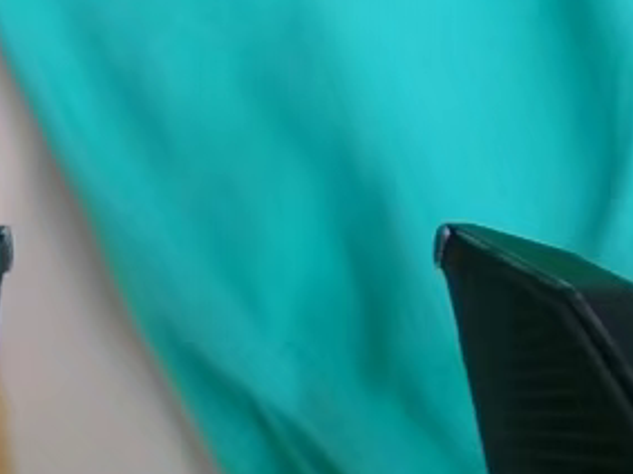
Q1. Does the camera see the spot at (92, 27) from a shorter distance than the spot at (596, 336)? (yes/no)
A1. no

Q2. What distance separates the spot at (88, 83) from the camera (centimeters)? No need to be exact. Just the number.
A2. 20

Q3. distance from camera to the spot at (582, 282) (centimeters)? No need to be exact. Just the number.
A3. 8

